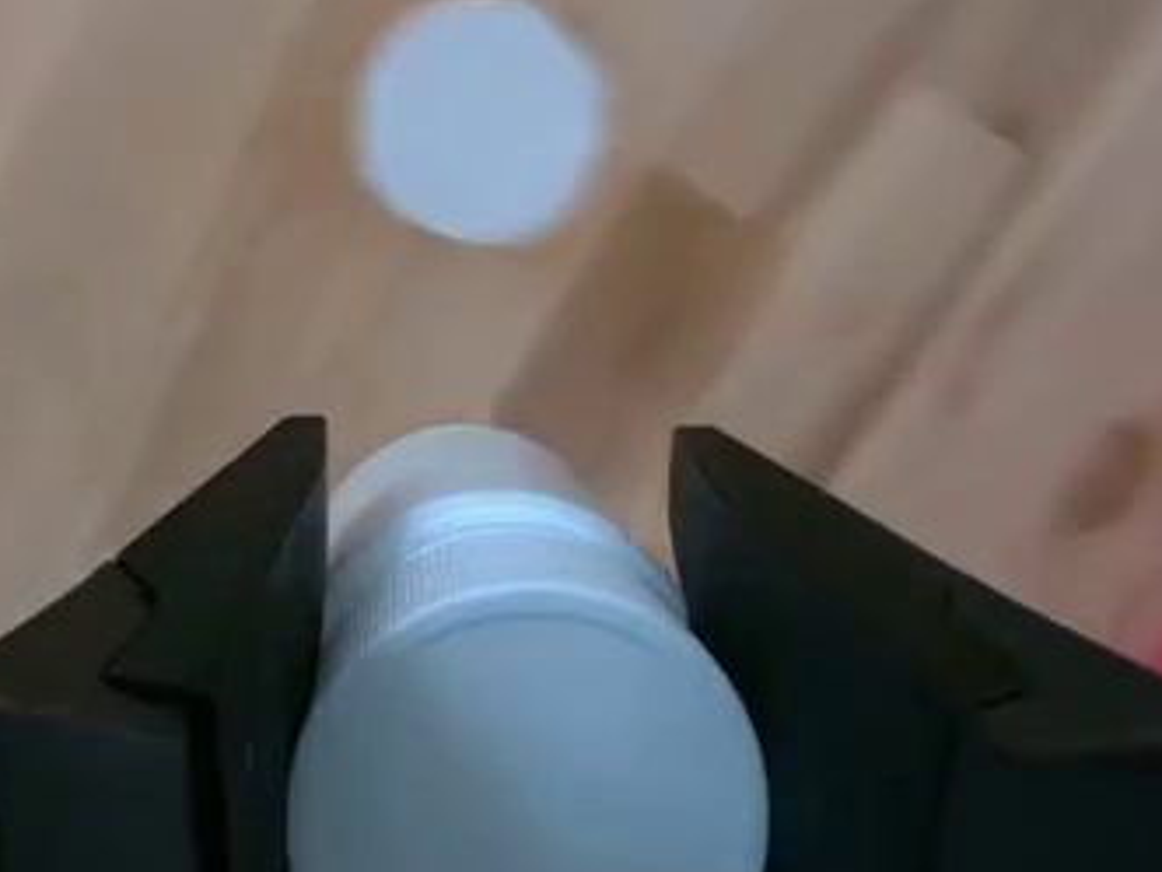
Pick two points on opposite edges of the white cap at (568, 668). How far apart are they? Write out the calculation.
True span ≈ 2.8 cm
Edges: (323, 668), (715, 668)
Apparent span = 715 − 323 = 392 px
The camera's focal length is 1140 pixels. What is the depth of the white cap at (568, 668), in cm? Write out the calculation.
Distance from the camera = focal length × true span / apparent span = 1140 × 2.8 / 392 = 8.1 cm
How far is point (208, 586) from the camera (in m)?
0.07
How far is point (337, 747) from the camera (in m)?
0.08
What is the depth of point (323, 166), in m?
0.28
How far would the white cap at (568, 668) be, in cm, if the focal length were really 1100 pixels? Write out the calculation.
Distance from the camera = focal length × true span / apparent span = 1100 × 2.8 / 392 = 7.9 cm
